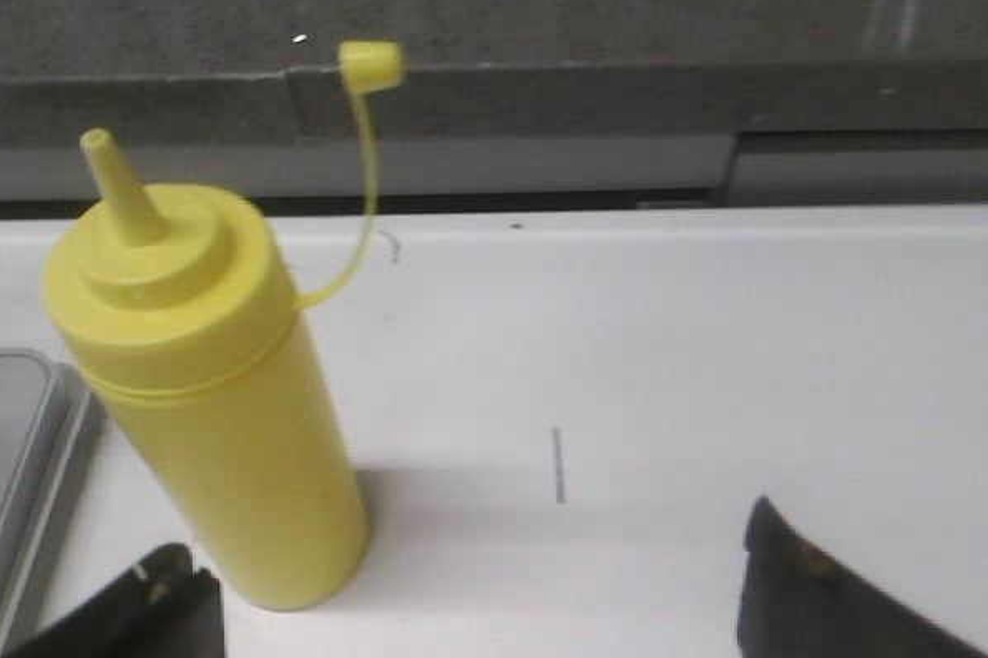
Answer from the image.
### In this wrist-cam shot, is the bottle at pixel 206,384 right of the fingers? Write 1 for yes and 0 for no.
0

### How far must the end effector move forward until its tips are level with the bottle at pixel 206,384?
roughly 9.7 centimetres

